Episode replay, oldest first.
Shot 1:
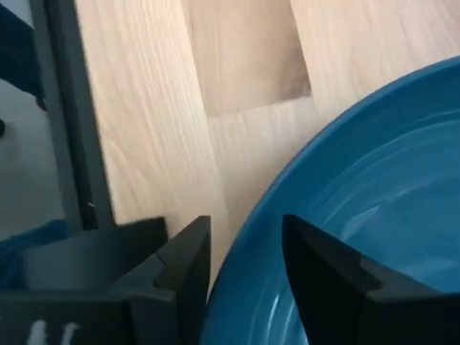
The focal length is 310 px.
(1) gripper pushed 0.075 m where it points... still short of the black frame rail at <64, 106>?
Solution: no
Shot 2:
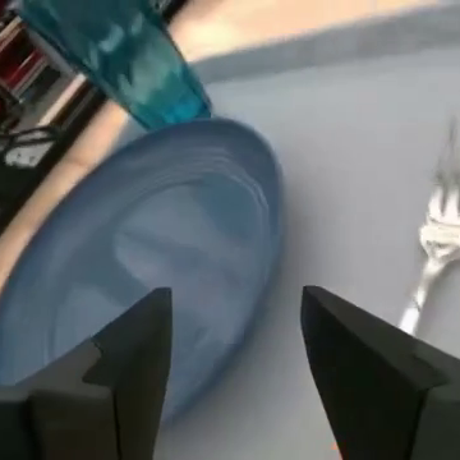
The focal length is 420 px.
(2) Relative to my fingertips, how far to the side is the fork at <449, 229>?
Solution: right: 0.101 m
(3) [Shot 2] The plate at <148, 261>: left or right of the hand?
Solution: left
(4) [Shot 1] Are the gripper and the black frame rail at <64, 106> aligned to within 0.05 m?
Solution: no
